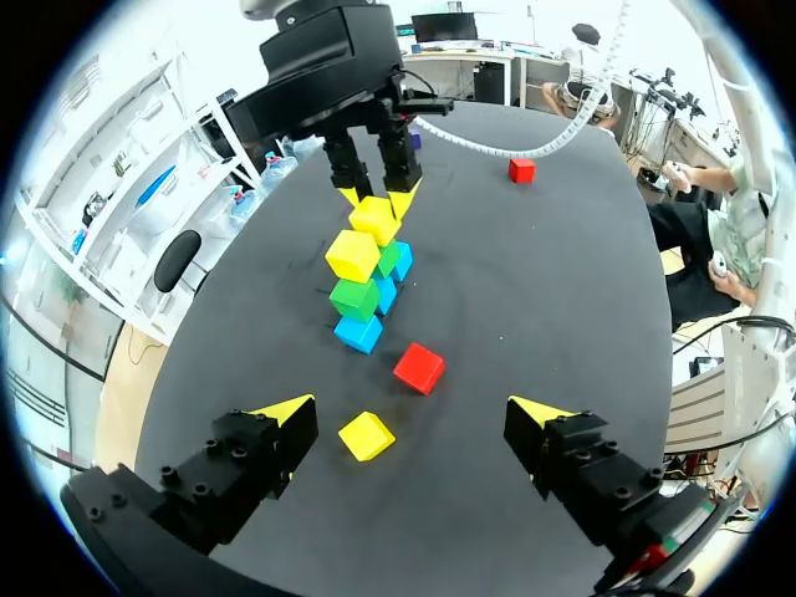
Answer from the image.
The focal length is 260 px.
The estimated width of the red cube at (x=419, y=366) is 3.6 cm.
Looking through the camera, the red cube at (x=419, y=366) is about 20.7 cm away.
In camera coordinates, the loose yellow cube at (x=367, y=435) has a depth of 18.4 cm.
